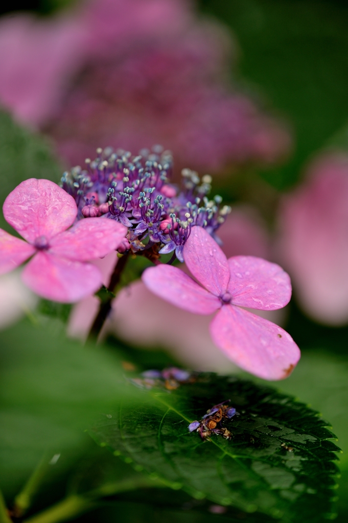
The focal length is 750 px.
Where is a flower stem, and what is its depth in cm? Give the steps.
Location: (109, 300)
Edges: (91, 340), (126, 253)
Apparent span = √((126 − 91)² + (340 − 253)²) = 94 px
Real span ≈ 2.6 cm
Depth = focal length × real span / apparent span = 750 × 2.6 / 94 = 20.7 cm
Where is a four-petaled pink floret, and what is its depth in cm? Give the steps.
Location: (229, 302)
Edges: (185, 256), (295, 364)
Apparent span = √((295 − 185)² + (364 − 256)²) = 154 px
Real span ≈ 3.7 cm
Depth = focal length × real span / apparent span = 750 × 3.7 / 154 = 18.0 cm
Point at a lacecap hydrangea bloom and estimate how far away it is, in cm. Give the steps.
Location: (145, 198)
Edges: (64, 173), (219, 225)
Apparent span = √((219 − 64)² + (225 − 173)²) = 163 px
Real span ≈ 4.3 cm
Depth = focal length × real span / apparent span = 750 × 4.3 / 163 = 19.8 cm
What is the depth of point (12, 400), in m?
0.168
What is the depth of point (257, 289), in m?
0.188
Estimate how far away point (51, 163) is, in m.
0.245
